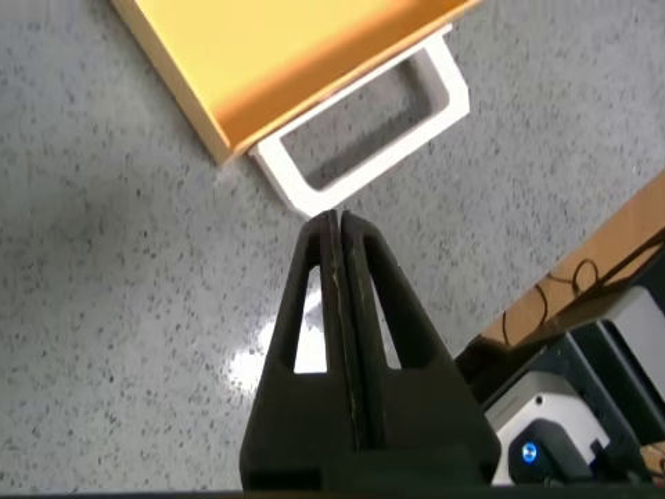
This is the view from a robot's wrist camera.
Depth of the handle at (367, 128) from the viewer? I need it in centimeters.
The camera sees the handle at (367, 128) at a depth of 32.0cm.

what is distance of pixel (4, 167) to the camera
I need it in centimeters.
The distance between the lens and pixel (4, 167) is 24.2cm.

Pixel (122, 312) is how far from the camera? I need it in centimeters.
From the lens, pixel (122, 312) is about 26.5cm away.

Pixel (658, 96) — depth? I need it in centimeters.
The distance from the camera to pixel (658, 96) is 41.9cm.

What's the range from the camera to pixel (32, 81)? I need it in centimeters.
Relative to the camera, pixel (32, 81) sits at a depth of 24.6cm.

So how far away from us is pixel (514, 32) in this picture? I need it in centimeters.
Measured from the camera, pixel (514, 32) is 36.4cm away.

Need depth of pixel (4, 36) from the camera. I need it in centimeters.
The photo places pixel (4, 36) at a depth of 24.1cm.

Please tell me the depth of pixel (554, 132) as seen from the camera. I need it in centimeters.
The photo places pixel (554, 132) at a depth of 37.9cm.

